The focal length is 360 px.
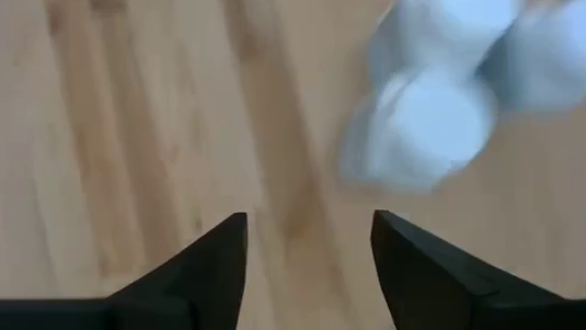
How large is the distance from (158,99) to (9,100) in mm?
148

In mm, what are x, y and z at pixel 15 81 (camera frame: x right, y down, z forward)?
(-282, -85, 347)

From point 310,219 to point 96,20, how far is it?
1.007ft

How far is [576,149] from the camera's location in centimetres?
41.0

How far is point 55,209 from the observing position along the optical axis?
0.336 m

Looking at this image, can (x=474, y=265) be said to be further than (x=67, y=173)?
No

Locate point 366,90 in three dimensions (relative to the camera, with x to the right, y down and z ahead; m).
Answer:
(0.080, -0.081, 0.390)

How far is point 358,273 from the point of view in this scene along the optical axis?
364mm

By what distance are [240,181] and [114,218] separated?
0.425 feet

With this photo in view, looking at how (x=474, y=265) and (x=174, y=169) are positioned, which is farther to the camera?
(x=174, y=169)

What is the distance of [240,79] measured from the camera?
0.374 meters

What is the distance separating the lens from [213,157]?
0.361m

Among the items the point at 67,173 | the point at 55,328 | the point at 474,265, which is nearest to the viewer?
the point at 55,328

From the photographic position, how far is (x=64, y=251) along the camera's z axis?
0.333 m

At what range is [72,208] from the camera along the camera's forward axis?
33.8cm

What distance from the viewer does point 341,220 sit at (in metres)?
0.369

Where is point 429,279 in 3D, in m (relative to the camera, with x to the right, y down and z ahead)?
(0.028, 0.023, 0.072)

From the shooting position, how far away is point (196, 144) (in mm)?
361

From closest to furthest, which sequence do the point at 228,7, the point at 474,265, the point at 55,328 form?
the point at 55,328, the point at 474,265, the point at 228,7

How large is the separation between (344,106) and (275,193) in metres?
0.119

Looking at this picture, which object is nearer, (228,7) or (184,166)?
(184,166)

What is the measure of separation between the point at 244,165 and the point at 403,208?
17.3 centimetres

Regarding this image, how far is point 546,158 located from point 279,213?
30.5cm
